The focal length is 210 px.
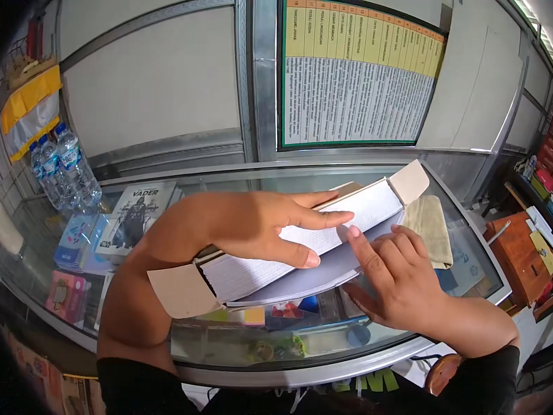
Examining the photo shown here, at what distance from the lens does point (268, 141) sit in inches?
40.44

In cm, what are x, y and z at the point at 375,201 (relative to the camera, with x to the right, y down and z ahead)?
(11.6, -0.6, 23.0)

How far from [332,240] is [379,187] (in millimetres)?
98

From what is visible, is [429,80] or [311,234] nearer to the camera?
[311,234]

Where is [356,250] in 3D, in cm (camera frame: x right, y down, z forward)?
(7.3, 4.0, 18.3)

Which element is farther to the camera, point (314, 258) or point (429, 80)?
point (429, 80)

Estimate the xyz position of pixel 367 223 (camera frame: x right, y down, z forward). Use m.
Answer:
(0.099, 0.018, 0.217)

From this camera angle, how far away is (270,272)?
0.177 metres

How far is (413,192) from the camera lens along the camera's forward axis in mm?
224

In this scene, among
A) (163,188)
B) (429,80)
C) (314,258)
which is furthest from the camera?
(429,80)

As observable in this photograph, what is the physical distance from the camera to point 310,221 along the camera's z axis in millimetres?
186

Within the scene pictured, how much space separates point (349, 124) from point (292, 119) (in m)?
0.319

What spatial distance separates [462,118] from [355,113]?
86.9 centimetres

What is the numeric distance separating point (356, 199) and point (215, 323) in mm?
308

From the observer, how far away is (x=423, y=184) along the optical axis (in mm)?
222

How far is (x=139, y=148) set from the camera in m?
1.033

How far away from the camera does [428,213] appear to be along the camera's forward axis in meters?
0.322

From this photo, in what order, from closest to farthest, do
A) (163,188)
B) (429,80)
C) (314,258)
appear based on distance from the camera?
(314,258) → (163,188) → (429,80)

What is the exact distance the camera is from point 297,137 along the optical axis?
3.506 feet

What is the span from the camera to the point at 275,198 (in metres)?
0.176

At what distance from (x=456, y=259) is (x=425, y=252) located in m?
0.335

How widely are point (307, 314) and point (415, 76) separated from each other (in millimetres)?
1215
